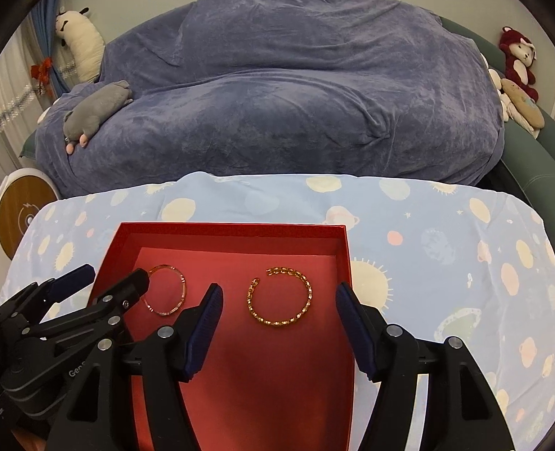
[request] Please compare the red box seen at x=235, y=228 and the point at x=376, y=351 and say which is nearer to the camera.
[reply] The point at x=376, y=351
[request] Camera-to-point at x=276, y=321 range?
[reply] Approximately 18.4 centimetres
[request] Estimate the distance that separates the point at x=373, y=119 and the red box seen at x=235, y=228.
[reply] Approximately 61.4 centimetres
